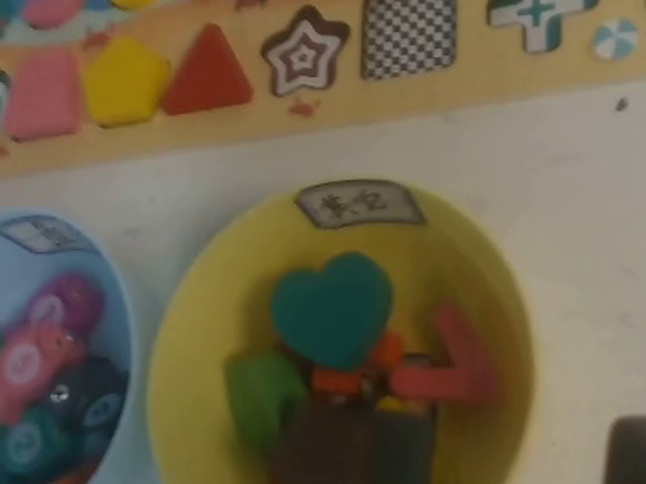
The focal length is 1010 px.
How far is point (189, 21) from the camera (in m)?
0.42
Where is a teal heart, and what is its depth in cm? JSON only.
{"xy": [333, 311], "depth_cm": 31.6}
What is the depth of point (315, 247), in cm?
34.7
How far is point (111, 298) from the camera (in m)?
0.38
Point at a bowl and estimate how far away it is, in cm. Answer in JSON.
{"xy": [438, 259], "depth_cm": 33.3}
